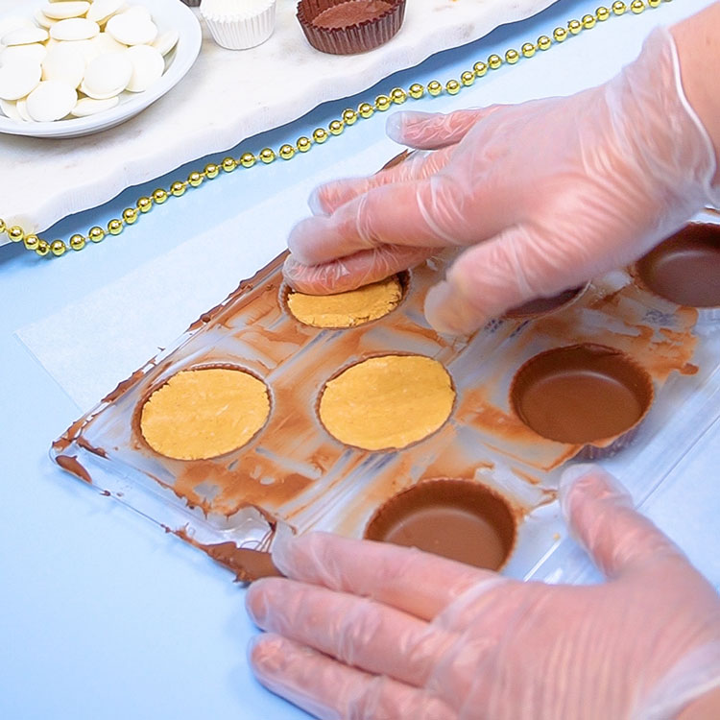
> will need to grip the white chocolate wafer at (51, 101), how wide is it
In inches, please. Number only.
0.8
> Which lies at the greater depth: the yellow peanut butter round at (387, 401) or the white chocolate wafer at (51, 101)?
white chocolate wafer
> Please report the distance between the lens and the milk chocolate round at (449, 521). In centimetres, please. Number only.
46.1
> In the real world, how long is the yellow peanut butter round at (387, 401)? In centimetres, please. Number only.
4.6
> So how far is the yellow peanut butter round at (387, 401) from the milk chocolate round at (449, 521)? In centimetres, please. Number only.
5.0
